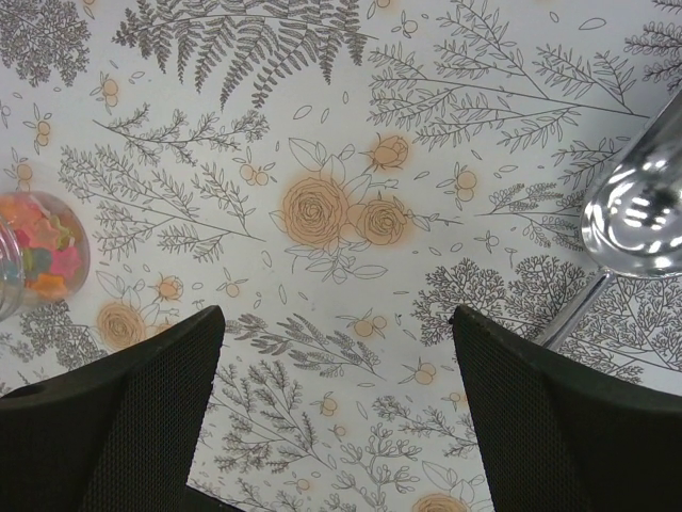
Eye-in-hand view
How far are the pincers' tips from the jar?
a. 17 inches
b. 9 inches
b
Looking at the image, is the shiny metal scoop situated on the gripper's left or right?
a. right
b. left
a
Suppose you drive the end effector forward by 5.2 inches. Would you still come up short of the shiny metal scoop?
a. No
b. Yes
a
